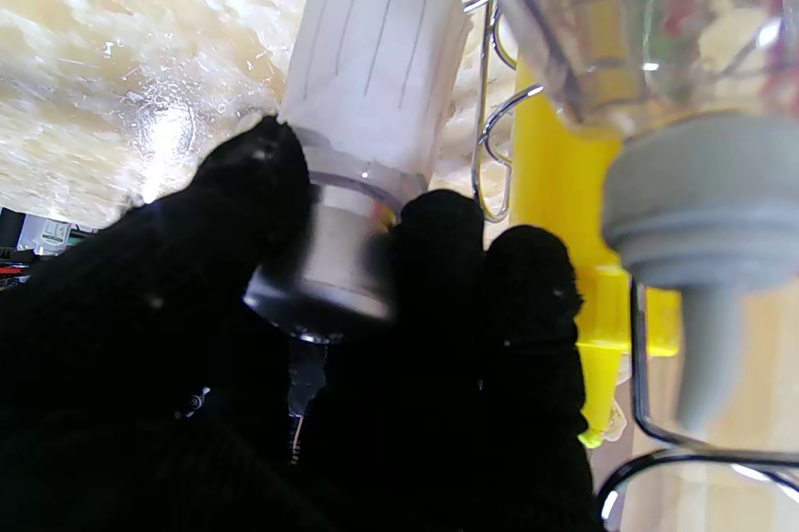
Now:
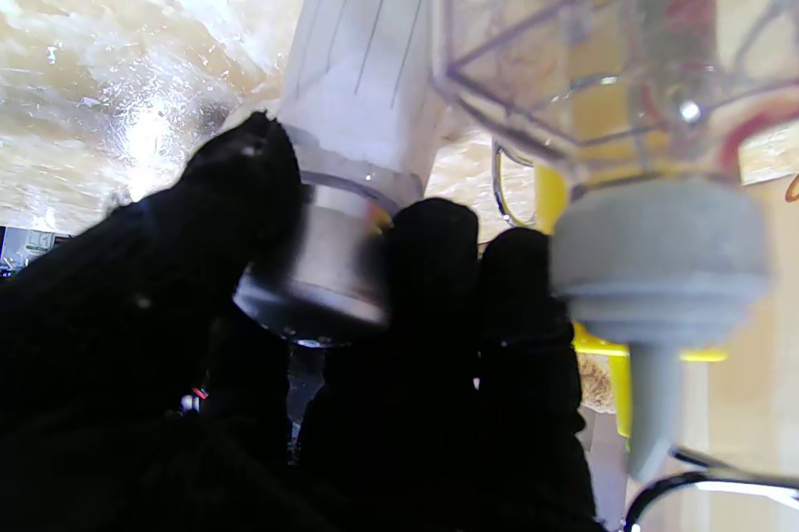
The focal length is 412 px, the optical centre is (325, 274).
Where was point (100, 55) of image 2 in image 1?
[153, 54]
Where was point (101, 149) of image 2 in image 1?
[136, 144]
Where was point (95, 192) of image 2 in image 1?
[121, 186]
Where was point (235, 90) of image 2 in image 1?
[274, 96]
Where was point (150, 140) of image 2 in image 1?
[184, 138]
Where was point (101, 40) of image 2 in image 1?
[157, 39]
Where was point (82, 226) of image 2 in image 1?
[101, 219]
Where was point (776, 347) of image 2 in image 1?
[775, 384]
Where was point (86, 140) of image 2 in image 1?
[124, 133]
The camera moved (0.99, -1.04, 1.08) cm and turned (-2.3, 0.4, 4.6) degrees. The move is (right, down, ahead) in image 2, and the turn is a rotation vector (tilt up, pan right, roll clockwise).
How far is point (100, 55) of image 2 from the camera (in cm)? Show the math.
Match in image 1: (153, 54)
Lens distortion: small
With the camera's turn undone = (153, 54) rotated by (2.3, -0.4, -4.6) degrees = (128, 47)
Shift in x = 128 − 100 = 28 px
Pixels from centre = 128 − 325 = -197 px
Depth = (focal length × move right − pixels from centre × move ahead) / shift = (412 × 0.99 − (-197) × 1.08) / 28 = (407.88 − (-212.76)) / 28 = 620.64 / 28 = 22.2 cm
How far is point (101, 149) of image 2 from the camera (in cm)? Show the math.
Match in image 1: (136, 144)
Lens distortion: small
With the camera's turn undone = (136, 144) rotated by (2.3, -0.4, -4.6) degrees = (119, 141)
Shift in x = 119 − 101 = 18 px
Pixels from centre = 119 − 325 = -206 px
Depth = (focal length × move right − pixels from centre × move ahead) / shift = (412 × 0.99 − (-206) × 1.08) / 18 = (407.88 − (-222.48)) / 18 = 630.36 / 18 = 35.0 cm
